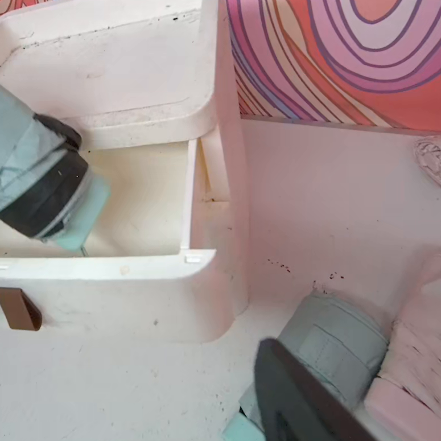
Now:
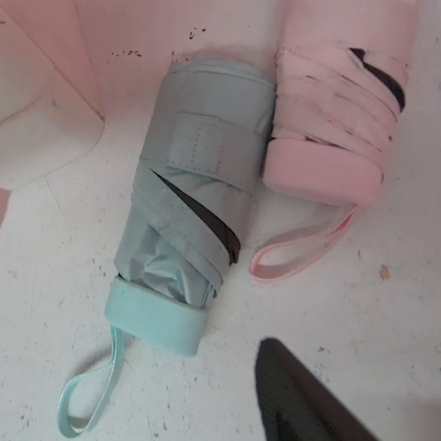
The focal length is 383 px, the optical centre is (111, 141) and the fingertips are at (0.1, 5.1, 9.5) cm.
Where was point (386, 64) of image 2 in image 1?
out of view
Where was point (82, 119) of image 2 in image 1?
[241, 293]
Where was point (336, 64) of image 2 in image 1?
[435, 349]
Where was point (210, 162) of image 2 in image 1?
[329, 369]
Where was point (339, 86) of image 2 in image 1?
[435, 365]
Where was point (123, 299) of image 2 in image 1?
[241, 429]
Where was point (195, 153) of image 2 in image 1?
[319, 357]
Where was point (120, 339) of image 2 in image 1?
out of view
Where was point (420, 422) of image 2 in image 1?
out of view
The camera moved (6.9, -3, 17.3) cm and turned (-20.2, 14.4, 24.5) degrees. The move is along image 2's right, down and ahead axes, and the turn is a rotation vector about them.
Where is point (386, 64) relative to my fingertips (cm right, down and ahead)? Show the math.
Same point in image 1: out of view, so can't triangulate
Estimated depth ≈ 19.7 cm
Right of the camera ≈ 14.2 cm
Down from the camera ≈ -3.7 cm
Offset = (right, down, depth) - fingertips = (14.2, -3.7, 19.7) - (0.1, 5.1, 9.5) = (14.1, -8.8, 10.2) cm
Between the fingers? no
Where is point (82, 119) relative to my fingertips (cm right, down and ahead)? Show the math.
Same point in image 1: (241, 293)
Lens distortion: small
Corrected for the turn = (241, 293) rotated by (20.2, -14.4, -24.5) degrees = (156, 109)
Shift in x = 156 - 82 = 74 px
Pixels from centre = 156 - 111 = 45 px
Depth = (focal length × move right - pixels from centre × move ahead) / shift = (383 × 6.9 - 45 × 17.3) / 74 = (2642.7 - 778.5) / 74 = 1864.2 / 74 = 25.2 cm
Right of the camera = (x - centre x) × depth / focal length = (82 - 111) × 25.2 / 383 = -1.9 cm
Down from the camera = (y - centre y) × depth / focal length = (119 - 141) × 25.2 / 383 = -1.4 cm
Offset = (right, down, depth) - fingertips = (-1.9, -1.4, 25.2) - (0.1, 5.1, 9.5) = (-2.0, -6.5, 15.7) cm
Between the fingers? no
